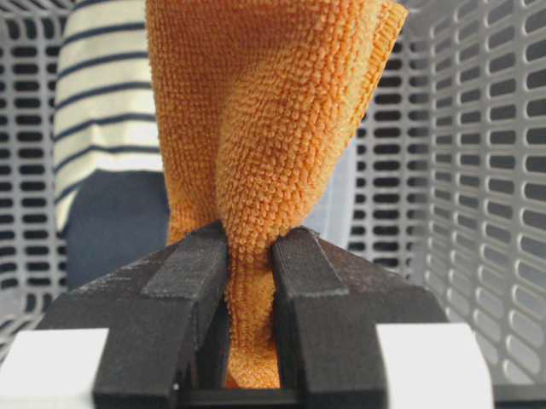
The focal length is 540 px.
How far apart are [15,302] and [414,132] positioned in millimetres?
350

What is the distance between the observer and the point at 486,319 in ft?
1.180

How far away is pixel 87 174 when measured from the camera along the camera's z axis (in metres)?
0.314

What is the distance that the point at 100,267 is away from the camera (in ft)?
1.046

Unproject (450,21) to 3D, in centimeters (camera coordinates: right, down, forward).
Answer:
(13.1, -12.6, 38.0)

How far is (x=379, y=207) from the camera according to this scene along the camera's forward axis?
44.9 cm

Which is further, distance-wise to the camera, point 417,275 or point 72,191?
point 417,275

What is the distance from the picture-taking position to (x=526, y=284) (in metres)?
0.312

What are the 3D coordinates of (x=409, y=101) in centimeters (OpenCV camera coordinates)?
(11.9, -8.1, 44.3)

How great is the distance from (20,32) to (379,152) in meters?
0.297

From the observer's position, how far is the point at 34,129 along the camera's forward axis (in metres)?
0.420

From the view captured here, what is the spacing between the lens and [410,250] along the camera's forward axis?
46.0 centimetres

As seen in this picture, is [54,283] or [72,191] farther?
[54,283]

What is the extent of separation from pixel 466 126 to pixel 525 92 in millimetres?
72

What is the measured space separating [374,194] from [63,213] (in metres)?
0.248

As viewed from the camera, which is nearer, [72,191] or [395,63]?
[72,191]

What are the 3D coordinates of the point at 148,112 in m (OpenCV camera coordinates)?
(-0.066, -0.051, 0.312)

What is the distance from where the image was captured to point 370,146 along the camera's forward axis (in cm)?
43.9

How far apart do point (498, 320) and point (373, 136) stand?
0.566ft

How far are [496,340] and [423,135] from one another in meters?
0.168

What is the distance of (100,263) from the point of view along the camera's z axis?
0.319 metres
